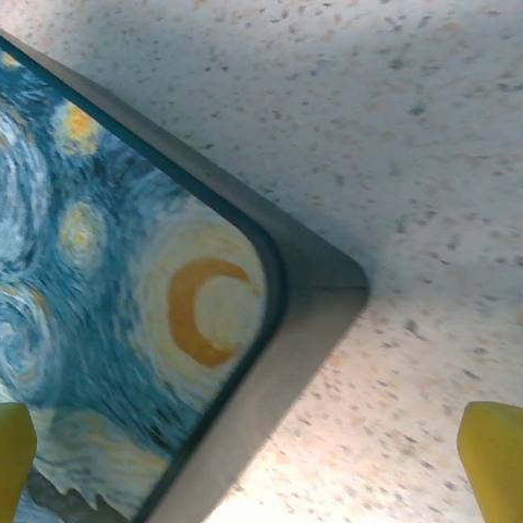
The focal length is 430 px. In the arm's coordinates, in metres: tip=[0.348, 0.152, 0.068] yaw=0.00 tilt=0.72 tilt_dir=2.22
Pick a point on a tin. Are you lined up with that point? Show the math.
Tin: pixel (51, 272)
Where the gripper would land if lowered vertically: (245, 424)
Gap right in the image: about -0.040 m
Gap up in the image: about 0.034 m
Image right, in the arm's axes = (cos(yaw), sin(yaw)) = (cos(0.00), sin(0.00)) = (1.000, 0.000)
Image up, in the arm's axes = (-sin(yaw), cos(yaw)) = (0.000, 1.000)
Move = gap right * image right + gap up * image up = -0.040 * (1.000, 0.000) + 0.034 * (0.000, 1.000) = (-0.040, 0.034) m
Target = tip + move = (0.348, 0.152) + (-0.040, 0.034) = (0.308, 0.186) m
Length of the move = sqrt((-0.040)^2 + 0.034^2) = 0.052 m
Lined up (within 0.02 m)? 0.052 >= 0.02, so no
